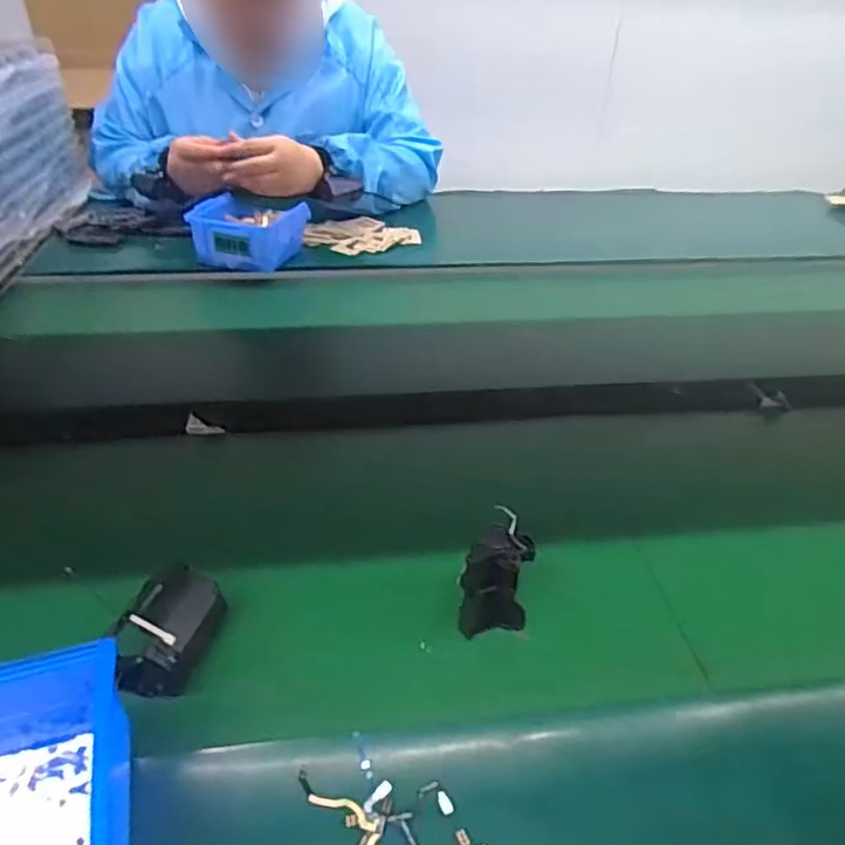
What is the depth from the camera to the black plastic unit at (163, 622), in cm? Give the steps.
Opposite edges: (199, 570), (127, 693)
True size across the line of sight ~ 8.8 cm
Size in pixels = sqrt((199 - 127)**2 + (693 - 570)**2) = 143 px
Focal length ~ 650 px
Distance from the camera = focal length * true size / size in pixels = 650 * 8.8 / 143 = 40.0 cm
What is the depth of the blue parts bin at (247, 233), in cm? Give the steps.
Opposite edges: (184, 216), (306, 228)
True size across the line of sight ~ 16.6 cm
Size in pixels = sqrt((306 - 184)**2 + (228 - 216)**2) = 123 px
Distance from the camera = focal length * true size / size in pixels = 650 * 16.6 / 123 = 87.7 cm
